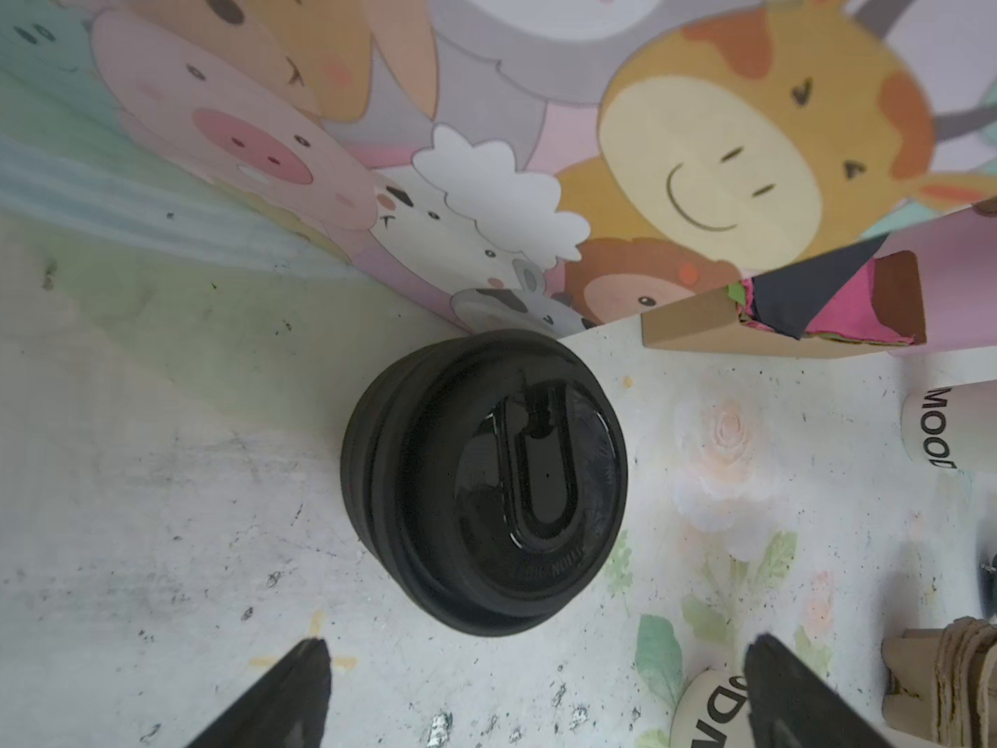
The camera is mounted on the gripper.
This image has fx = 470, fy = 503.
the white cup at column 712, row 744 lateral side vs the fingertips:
Right.
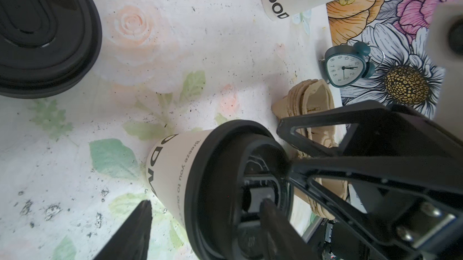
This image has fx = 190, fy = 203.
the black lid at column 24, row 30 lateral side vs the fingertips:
Left.
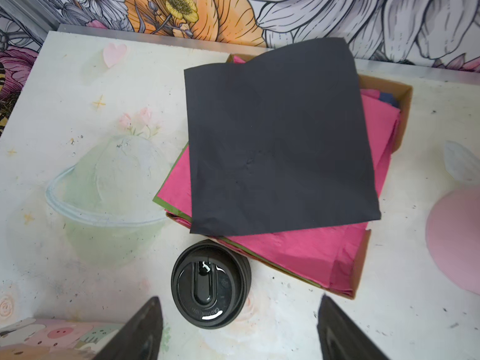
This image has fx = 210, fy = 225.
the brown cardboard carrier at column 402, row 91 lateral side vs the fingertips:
Right.
